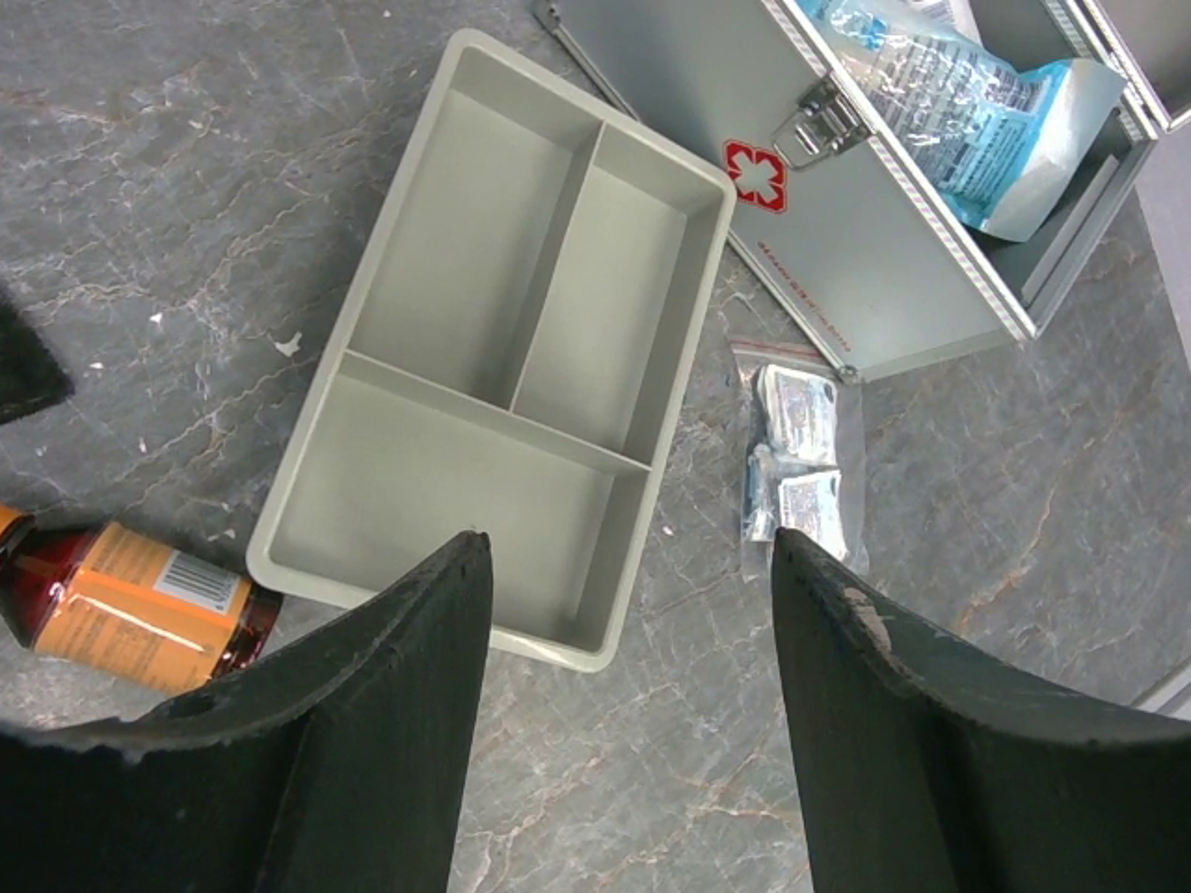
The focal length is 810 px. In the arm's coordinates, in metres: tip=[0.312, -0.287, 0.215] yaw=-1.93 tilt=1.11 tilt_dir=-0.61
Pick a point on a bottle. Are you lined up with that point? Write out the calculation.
Bottle: at (114, 603)
Going straight down, the gripper lands at: (414, 572)
Error right in the picture ≈ -0.098 m
Error up in the picture ≈ -0.011 m
Picture right, in the arm's axes = (cos(yaw), sin(yaw)) = (cos(-1.93), sin(-1.93)) = (-0.352, -0.936)
Picture up, in the arm's axes = (-sin(yaw), cos(yaw)) = (0.936, -0.352)
Move = error right · picture right + error up · picture up = -0.098 · (-0.352, -0.936) + (-0.011) · (0.936, -0.352) = (0.024, 0.096) m
Target = tip + move = (0.312, -0.287) + (0.024, 0.096) = (0.336, -0.191) m
Distance to move = √(0.024² + 0.096²) = 0.099 m
Lined up (within 0.02 m)? 0.099 ≥ 0.02, so no
